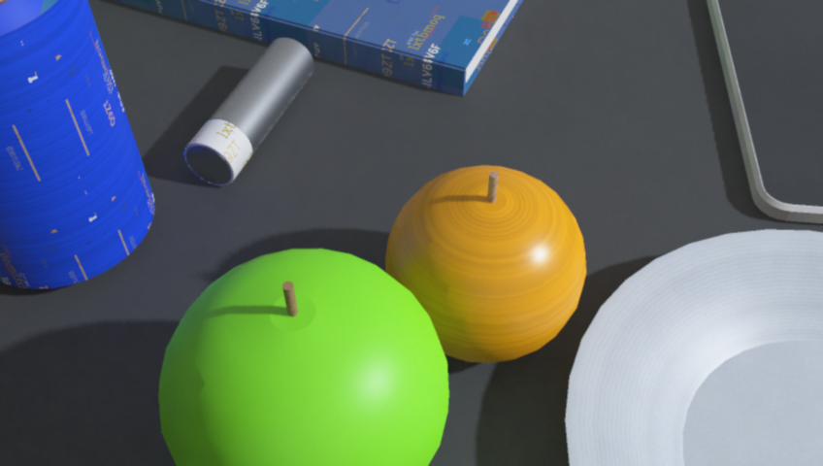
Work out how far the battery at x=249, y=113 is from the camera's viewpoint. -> approx. 0.314 metres
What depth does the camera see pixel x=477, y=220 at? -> approx. 0.228 metres
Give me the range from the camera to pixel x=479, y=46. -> approx. 0.350 metres
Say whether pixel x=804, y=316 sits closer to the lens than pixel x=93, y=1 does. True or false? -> true
